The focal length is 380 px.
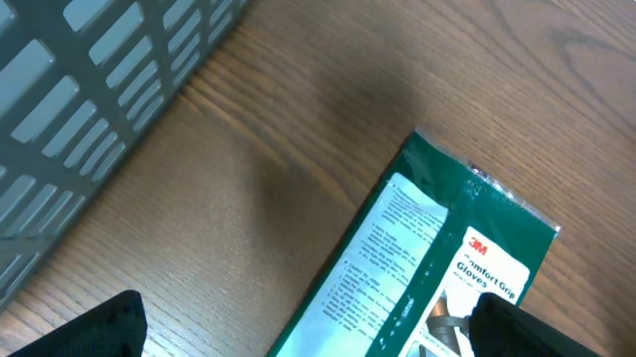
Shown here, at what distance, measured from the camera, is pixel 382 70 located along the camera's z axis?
0.318 m

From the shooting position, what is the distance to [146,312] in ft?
0.798

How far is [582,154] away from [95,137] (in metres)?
0.378

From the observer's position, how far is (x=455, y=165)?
30.8 centimetres

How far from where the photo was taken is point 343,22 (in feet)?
1.054

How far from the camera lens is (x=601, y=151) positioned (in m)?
0.345

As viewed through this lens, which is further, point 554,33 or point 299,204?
point 554,33

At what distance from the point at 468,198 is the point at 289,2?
21.6 centimetres

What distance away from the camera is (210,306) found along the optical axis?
0.252 m

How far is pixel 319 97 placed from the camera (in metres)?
0.301

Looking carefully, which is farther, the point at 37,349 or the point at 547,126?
the point at 547,126

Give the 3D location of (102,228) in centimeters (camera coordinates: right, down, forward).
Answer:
(-14.5, 3.3, 24.9)

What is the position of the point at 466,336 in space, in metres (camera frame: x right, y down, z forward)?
(0.104, 0.112, 0.269)

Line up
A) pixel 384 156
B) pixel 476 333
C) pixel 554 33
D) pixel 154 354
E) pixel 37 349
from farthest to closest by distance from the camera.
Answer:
1. pixel 554 33
2. pixel 384 156
3. pixel 154 354
4. pixel 476 333
5. pixel 37 349

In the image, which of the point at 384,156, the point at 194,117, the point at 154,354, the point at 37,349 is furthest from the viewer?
the point at 384,156

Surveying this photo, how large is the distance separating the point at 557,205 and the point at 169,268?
31.2 centimetres

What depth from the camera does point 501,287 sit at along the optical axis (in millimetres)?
284

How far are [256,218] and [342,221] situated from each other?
6.4 cm

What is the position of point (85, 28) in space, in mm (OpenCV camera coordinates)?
(-73, -47, 117)

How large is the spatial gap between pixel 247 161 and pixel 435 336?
181mm

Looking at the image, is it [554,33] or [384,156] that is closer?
[384,156]

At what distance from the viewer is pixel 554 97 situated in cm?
34.8

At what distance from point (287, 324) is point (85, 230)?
149 millimetres
